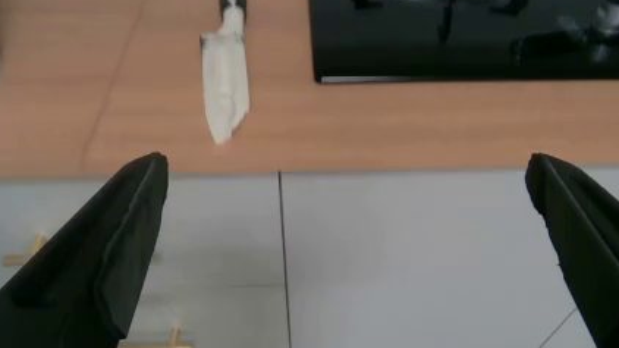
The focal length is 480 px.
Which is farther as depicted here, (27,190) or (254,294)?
(254,294)

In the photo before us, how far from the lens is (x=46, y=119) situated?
42.2 centimetres

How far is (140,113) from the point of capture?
430 millimetres

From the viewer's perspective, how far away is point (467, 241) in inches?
21.12

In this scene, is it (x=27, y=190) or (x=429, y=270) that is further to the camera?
(x=429, y=270)

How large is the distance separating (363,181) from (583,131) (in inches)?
8.20

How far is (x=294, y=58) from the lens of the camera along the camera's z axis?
1.615 feet

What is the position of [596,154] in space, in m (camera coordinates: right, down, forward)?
(0.256, -0.017, 0.423)

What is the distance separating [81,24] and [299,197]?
0.310m

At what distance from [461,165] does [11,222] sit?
1.396ft

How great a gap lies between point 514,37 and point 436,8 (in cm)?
9.5

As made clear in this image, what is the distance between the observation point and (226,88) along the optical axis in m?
0.436

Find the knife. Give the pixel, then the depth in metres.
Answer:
(229,62), 0.462 metres

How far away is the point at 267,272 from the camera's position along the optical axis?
1.900ft

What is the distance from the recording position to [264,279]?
59.3cm

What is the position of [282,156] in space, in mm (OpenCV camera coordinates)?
(-23, -14, 404)

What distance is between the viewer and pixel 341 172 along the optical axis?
1.373 ft
